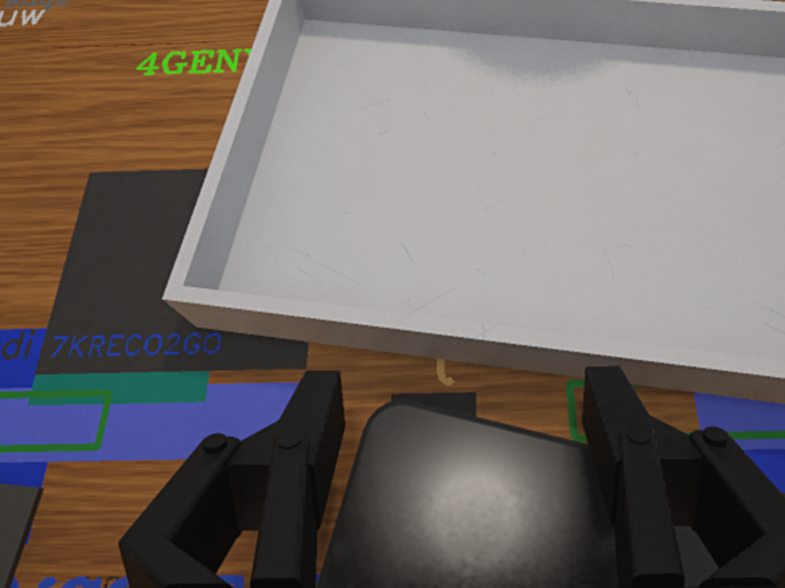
> I need to line up with the tray at pixel (580, 188). How far sideways?
1.5 inches to the right
> need to line up on the spot at (749, 376), how much each way
2.8 inches to the right; 0.1 inches up
